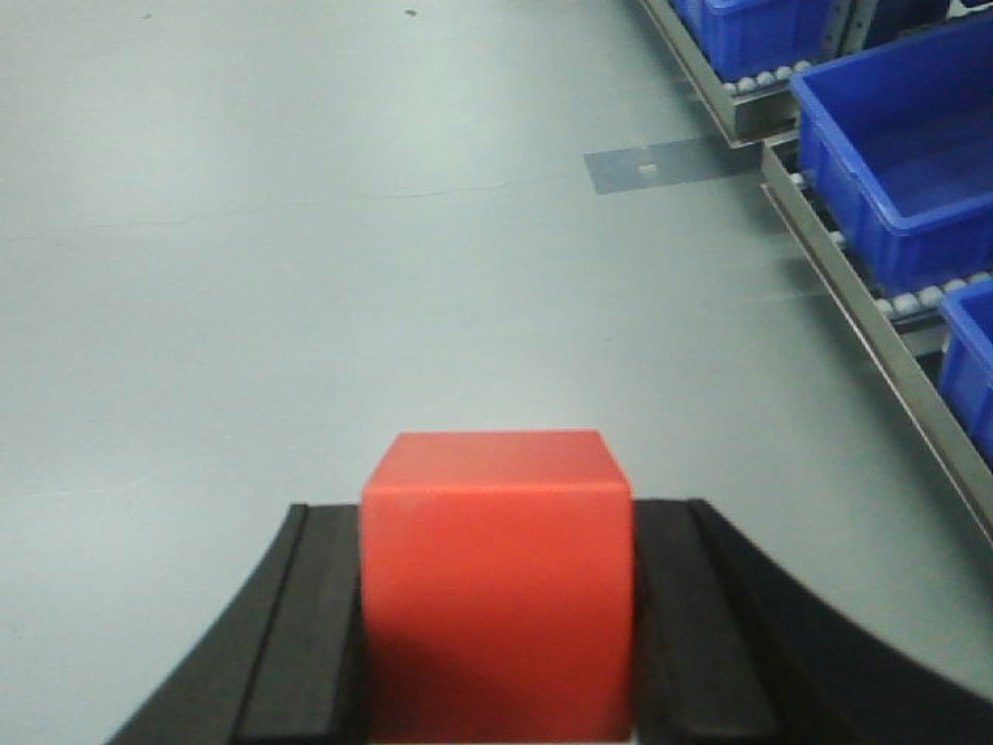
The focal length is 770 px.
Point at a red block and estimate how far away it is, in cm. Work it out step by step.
Pixel: (498, 534)
Endpoints: (363, 586), (632, 586)
Apparent span = 632 - 363 = 269 px
True span ≈ 3.3 cm
Depth = focal length × true span / apparent span = 770 × 3.3 / 269 = 9.4 cm
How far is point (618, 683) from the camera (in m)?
0.099
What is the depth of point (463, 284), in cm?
146.5
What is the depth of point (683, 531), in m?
0.103
